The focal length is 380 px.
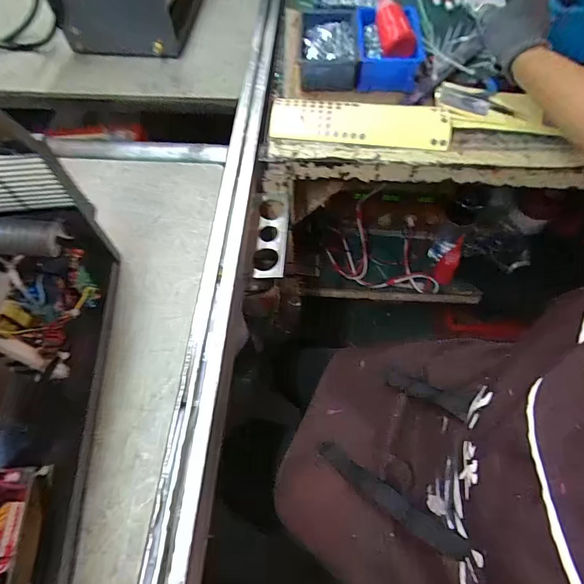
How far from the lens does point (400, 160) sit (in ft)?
1.783

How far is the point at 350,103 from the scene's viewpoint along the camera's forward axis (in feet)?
1.915

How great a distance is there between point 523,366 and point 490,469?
79 millimetres

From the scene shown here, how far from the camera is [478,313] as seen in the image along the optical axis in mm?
1036

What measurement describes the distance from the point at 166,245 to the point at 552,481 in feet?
1.501

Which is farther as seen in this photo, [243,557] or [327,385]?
[243,557]

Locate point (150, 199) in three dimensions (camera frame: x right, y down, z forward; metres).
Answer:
(-0.200, -0.130, 0.535)

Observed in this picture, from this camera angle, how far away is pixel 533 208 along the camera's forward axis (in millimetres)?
915

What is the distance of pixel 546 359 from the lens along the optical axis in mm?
265

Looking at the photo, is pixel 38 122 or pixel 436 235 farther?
pixel 436 235

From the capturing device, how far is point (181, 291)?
47.1cm

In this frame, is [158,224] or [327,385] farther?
[327,385]

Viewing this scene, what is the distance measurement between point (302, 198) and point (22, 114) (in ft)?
1.855

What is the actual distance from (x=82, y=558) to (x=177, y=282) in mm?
291

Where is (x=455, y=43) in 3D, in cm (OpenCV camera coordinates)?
(29.8, -45.3, 69.0)

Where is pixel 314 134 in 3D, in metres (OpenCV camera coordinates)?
(0.034, -0.234, 0.562)

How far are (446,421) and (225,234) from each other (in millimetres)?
358

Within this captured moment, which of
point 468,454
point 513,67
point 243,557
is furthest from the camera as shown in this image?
point 243,557

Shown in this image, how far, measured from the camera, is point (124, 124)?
29.84 inches

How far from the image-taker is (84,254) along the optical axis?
457 mm

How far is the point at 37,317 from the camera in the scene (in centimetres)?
43.6

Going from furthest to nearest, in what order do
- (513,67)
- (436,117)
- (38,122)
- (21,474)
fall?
(38,122)
(436,117)
(513,67)
(21,474)

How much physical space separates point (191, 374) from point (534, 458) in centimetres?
32.7
